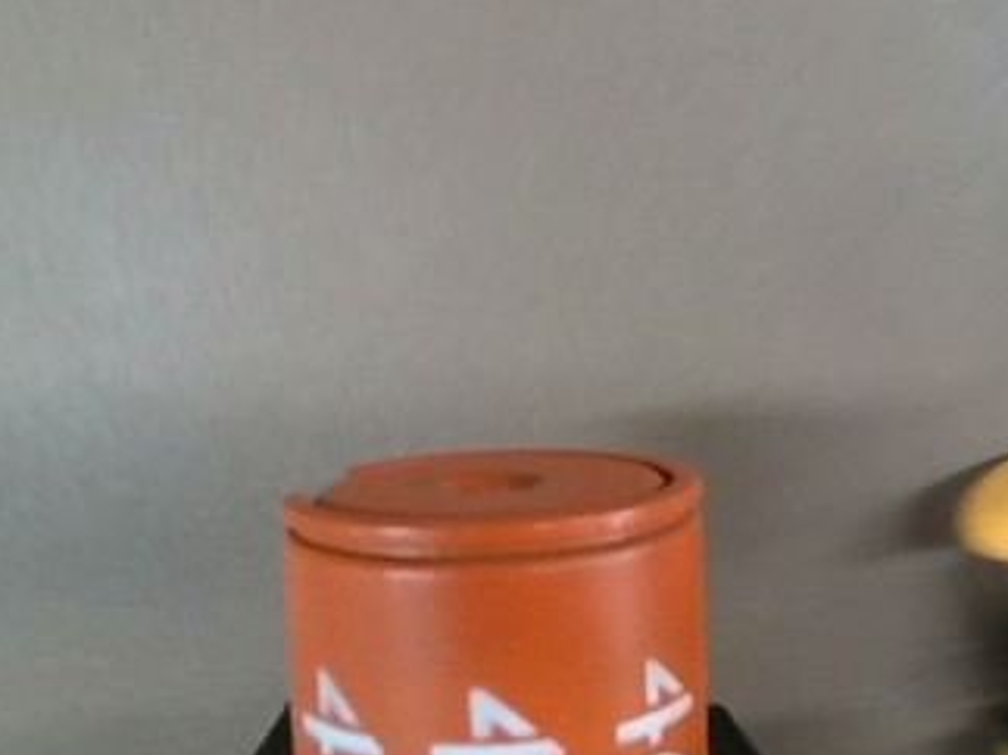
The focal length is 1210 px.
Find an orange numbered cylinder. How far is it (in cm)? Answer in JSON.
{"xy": [497, 644], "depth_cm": 10.8}
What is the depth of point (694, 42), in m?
0.18
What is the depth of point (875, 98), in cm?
17.8
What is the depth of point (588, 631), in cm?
11.1
